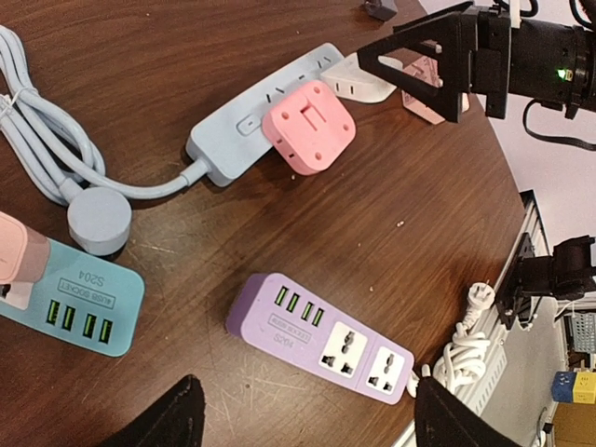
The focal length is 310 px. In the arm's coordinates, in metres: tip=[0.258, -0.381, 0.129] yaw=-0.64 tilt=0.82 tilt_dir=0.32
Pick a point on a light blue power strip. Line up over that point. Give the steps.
Light blue power strip: at (86, 302)
Where the gripper would land: (214, 345)
Error right in the picture ≈ -0.082 m
Error up in the picture ≈ 0.024 m
Picture right, in the arm's axes = (cos(yaw), sin(yaw)) = (cos(-0.64), sin(-0.64)) = (0.802, -0.597)
Picture up, in the arm's axes = (-sin(yaw), cos(yaw)) = (0.597, 0.802)
Move = error right × picture right + error up × picture up = -0.082 × (0.802, -0.597) + 0.024 × (0.597, 0.802) = (-0.051, 0.068) m
New position = tip + move = (0.258, -0.381) + (-0.051, 0.068) = (0.207, -0.313) m
Length of the move = √((-0.051)² + 0.068²) = 0.085 m
Lined up to begin with (within 0.02 m)? 0.085 ≥ 0.02, so no
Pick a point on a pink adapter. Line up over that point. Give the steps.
Pink adapter: at (309, 128)
Where the gripper would land: (214, 345)
Error right in the picture ≈ 0.044 m
Error up in the picture ≈ 0.147 m
Picture right, in the arm's axes = (cos(yaw), sin(yaw)) = (cos(-0.64), sin(-0.64)) = (0.802, -0.597)
Picture up, in the arm's axes = (-sin(yaw), cos(yaw)) = (0.597, 0.802)
Move = error right × picture right + error up × picture up = 0.044 × (0.802, -0.597) + 0.147 × (0.597, 0.802) = (0.123, 0.092) m
New position = tip + move = (0.258, -0.381) + (0.123, 0.092) = (0.381, -0.289) m
Length of the move = √(0.123² + 0.092²) = 0.154 m
Lined up to begin with (within 0.02 m)? 0.154 ≥ 0.02, so no
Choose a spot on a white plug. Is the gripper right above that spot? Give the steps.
White plug: at (350, 83)
Where the gripper would land: (214, 345)
Error right in the picture ≈ 0.070 m
Error up in the picture ≈ 0.188 m
Picture right, in the arm's axes = (cos(yaw), sin(yaw)) = (cos(-0.64), sin(-0.64)) = (0.802, -0.597)
Picture up, in the arm's axes = (-sin(yaw), cos(yaw)) = (0.597, 0.802)
Move = error right × picture right + error up × picture up = 0.070 × (0.802, -0.597) + 0.188 × (0.597, 0.802) = (0.168, 0.109) m
New position = tip + move = (0.258, -0.381) + (0.168, 0.109) = (0.426, -0.272) m
Length of the move = √(0.168² + 0.109²) = 0.200 m
Lined up (within 0.02 m)? 0.200 ≥ 0.02, so no
